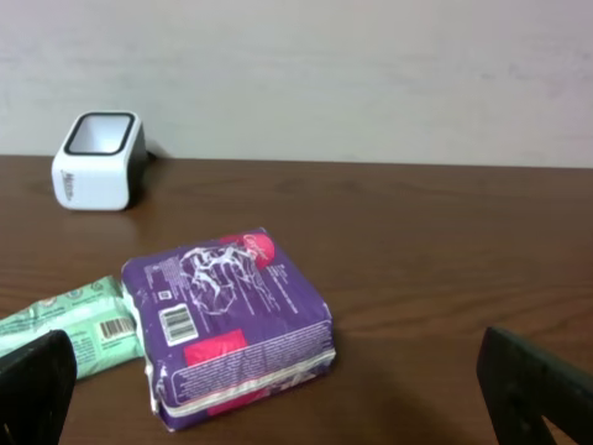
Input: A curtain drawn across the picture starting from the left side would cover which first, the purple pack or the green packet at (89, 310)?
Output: the green packet
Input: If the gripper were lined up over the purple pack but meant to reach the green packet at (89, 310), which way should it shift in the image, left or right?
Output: left
